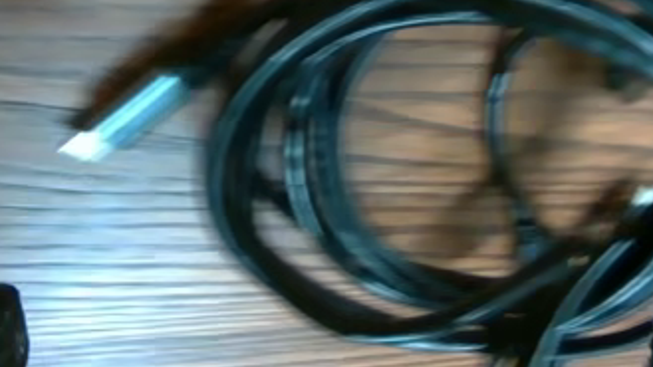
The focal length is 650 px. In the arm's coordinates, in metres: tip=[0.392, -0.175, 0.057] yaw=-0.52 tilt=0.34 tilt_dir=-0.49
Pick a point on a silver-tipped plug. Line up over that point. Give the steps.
Silver-tipped plug: at (157, 96)
Going straight down, the gripper lands at: (260, 145)
Error right in the picture ~ -0.019 m
Error up in the picture ~ 0.012 m
Picture right, in the arm's axes = (cos(yaw), sin(yaw)) = (cos(-0.52), sin(-0.52)) = (0.868, -0.497)
Picture up, in the arm's axes = (-sin(yaw), cos(yaw)) = (0.497, 0.868)
Move = error right * picture right + error up * picture up = -0.019 * (0.868, -0.497) + 0.012 * (0.497, 0.868) = (-0.011, 0.020) m
Goal = tip + move = (0.392, -0.175) + (-0.011, 0.020) = (0.381, -0.155) m
Length of the move = sqrt((-0.011)**2 + 0.020**2) = 0.023 m
Already lined up (within 0.02 m)? 0.023 >= 0.02, so no
